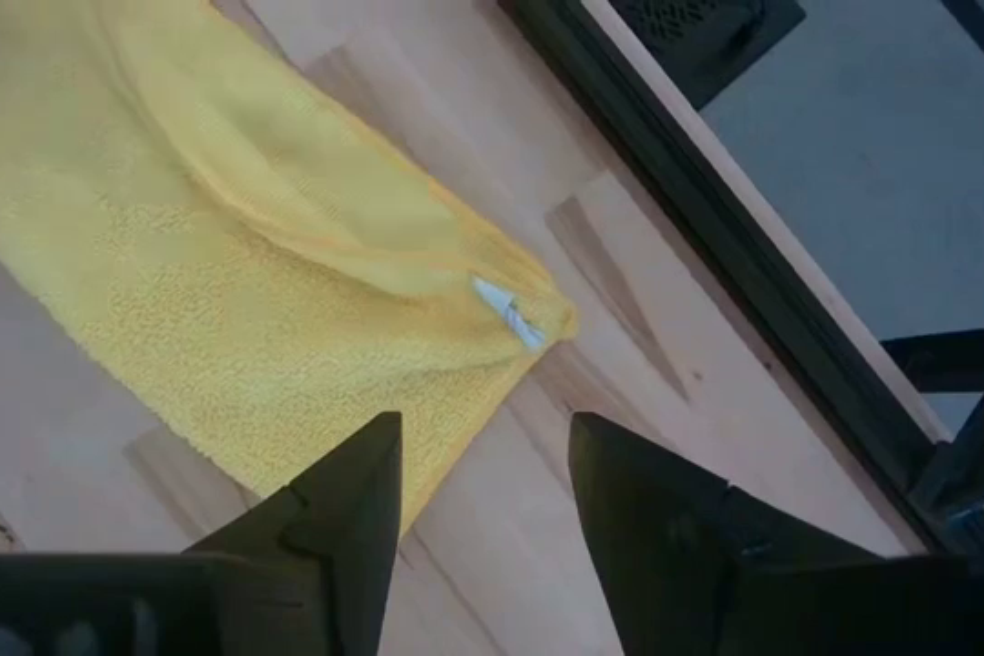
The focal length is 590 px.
sideways offset of the yellow towel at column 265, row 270 from fingertips: Left 80 millimetres
the yellow towel offset from fingertips along pointing direction: 146 millimetres
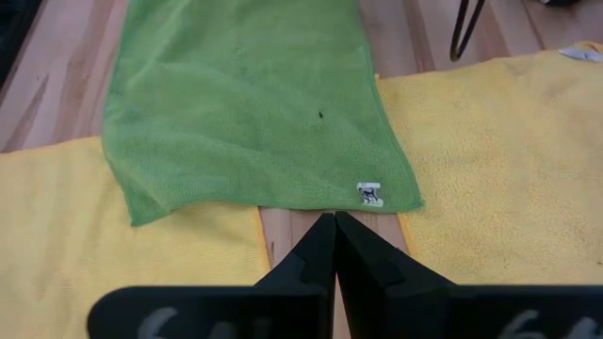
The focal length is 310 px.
sideways offset of the yellow towel at column 76, row 254 from fingertips: Left 209 millimetres
the white tag at column 367, row 187 offset from fingertips along pointing direction: 158 millimetres
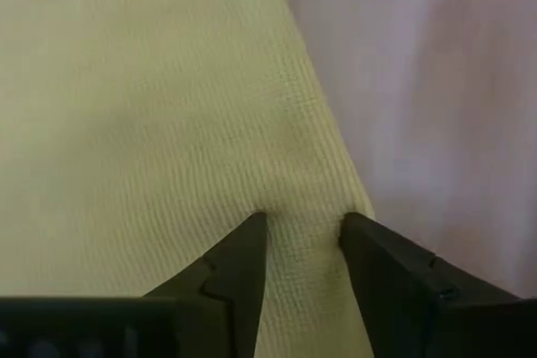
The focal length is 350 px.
sideways offset of the yellow towel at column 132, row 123 from fingertips: Left 55 millimetres
the yellow towel offset from fingertips along pointing direction: 13 millimetres
